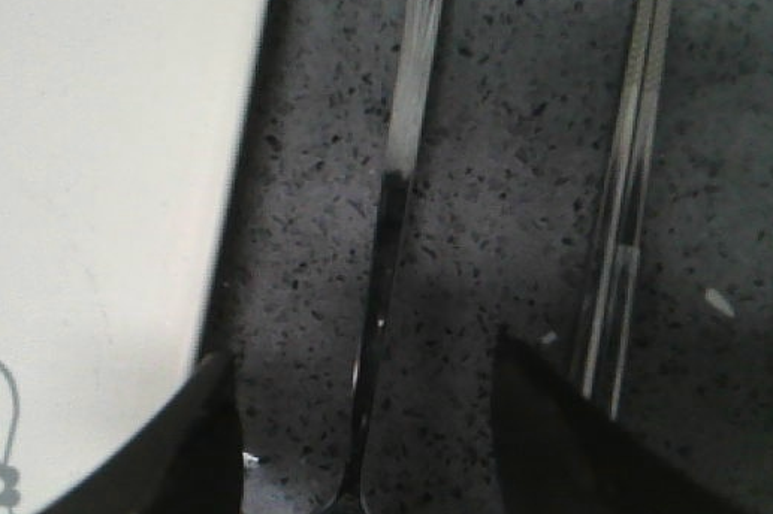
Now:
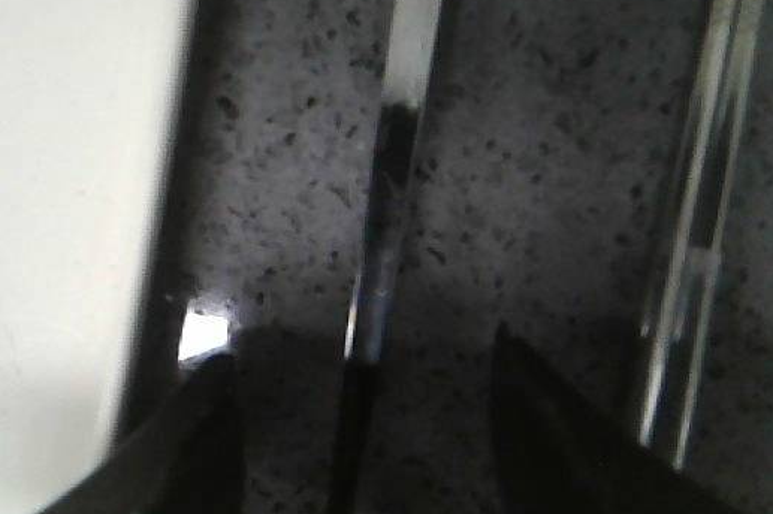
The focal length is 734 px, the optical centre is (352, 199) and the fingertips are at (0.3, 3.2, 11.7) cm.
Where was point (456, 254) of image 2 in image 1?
[444, 252]
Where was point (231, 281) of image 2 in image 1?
[273, 272]
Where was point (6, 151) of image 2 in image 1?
[108, 175]
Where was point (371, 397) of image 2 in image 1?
[379, 364]
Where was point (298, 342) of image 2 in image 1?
[323, 320]
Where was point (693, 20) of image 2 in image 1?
[613, 82]
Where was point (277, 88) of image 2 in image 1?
[310, 129]
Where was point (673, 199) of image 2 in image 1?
[604, 211]
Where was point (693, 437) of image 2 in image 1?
[625, 392]
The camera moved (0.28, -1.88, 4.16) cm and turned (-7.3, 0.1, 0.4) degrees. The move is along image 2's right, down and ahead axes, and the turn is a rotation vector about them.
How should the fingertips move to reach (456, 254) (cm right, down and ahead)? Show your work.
In image 1: (444, 252)
Lens distortion: small
Without the rotation = (444, 252) rotated by (7.3, -0.1, -0.4) degrees = (443, 158)
Disparity in y = 158 - 254 = -96 px
Pixels from centre = 158 - 199 = -41 px
Depth = (focal length * move down - pixels from centre * move ahead) / disparity = (734 * (-1.88) - (-41) * 4.16) / (-96) = (-1379.92 - (-170.56)) / (-96) = -1209.36 / (-96) = 12.6 cm
Right of the camera = (x - centre x) * depth / focal length = (456 - 352) * 12.6 / 734 = 1.8 cm
Down from the camera = (y - centre y) * depth / focal length = (254 - 199) * 12.6 / 734 = 0.9 cm
Offset = (right, down, depth) - fingertips = (1.8, 0.9, 12.6) - (0.3, 3.2, 11.7) = (1.5, -2.3, 0.9) cm
Between the fingers? no
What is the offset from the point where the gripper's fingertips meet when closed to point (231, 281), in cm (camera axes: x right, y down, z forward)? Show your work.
In image 1: (273, 272)
Lens distortion: small
Without the rotation = (273, 272) rotated by (7.3, -0.1, -0.4) degrees = (272, 179)
Disparity in y = 179 - 281 = -102 px
Pixels from centre = 179 - 199 = -20 px
Depth = (focal length * move down - pixels from centre * move ahead) / disparity = (734 * (-1.88) - (-20) * 4.16) / (-102) = (-1379.92 - (-83.2)) / (-102) = -1296.72 / (-102) = 12.7 cm
Right of the camera = (x - centre x) * depth / focal length = (231 - 352) * 12.7 / 734 = -2.1 cm
Down from the camera = (y - centre y) * depth / focal length = (281 - 199) * 12.7 / 734 = 1.4 cm
Offset = (right, down, depth) - fingertips = (-2.1, 1.4, 12.7) - (0.3, 3.2, 11.7) = (-2.4, -1.8, 1.0) cm
Between the fingers? no
